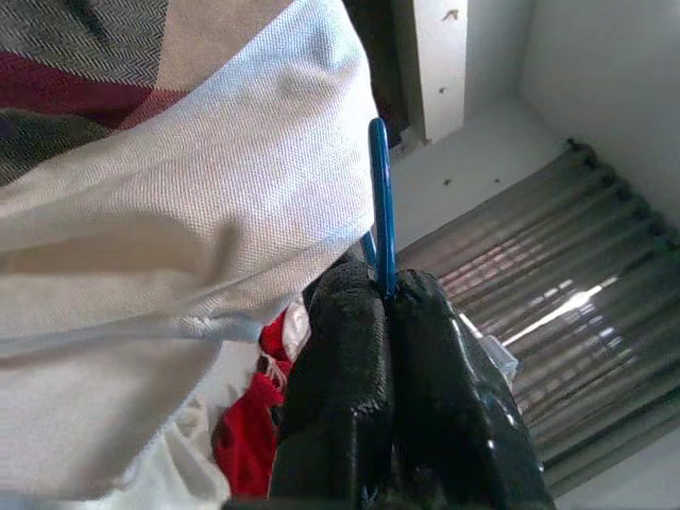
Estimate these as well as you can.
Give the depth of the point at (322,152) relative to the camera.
0.109 m or so.
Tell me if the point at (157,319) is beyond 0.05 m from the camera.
yes
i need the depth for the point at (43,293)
The point at (43,293) sits about 0.101 m away.
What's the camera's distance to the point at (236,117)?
Looks like 0.107 m.
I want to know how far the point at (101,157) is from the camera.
Roughly 0.106 m.
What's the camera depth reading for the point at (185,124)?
It's roughly 0.106 m from the lens.
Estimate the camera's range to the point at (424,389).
Somewhere near 0.063 m.
